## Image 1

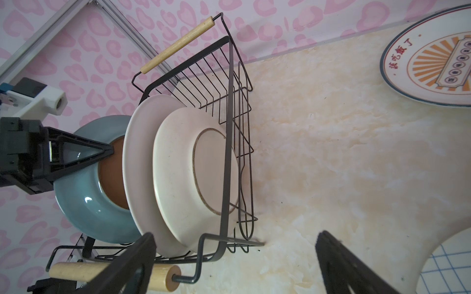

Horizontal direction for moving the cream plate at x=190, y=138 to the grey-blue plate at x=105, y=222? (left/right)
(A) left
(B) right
A
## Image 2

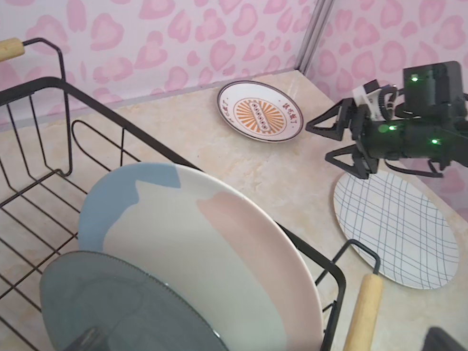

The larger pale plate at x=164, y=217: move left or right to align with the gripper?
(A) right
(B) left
A
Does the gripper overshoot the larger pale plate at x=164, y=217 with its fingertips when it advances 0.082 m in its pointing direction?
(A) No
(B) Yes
A
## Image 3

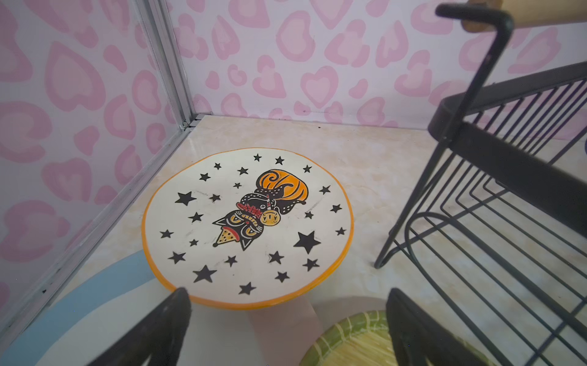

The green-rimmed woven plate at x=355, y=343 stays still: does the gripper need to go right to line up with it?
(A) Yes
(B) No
A
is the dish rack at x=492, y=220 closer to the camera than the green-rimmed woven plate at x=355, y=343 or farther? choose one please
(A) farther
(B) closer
A
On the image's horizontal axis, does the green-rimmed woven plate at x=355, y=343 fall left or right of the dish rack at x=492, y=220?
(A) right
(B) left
B
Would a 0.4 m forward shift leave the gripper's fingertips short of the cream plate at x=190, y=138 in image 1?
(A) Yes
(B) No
B
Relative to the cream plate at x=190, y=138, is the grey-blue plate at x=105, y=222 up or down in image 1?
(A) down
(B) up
A
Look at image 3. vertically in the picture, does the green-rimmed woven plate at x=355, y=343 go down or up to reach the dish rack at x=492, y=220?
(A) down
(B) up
B
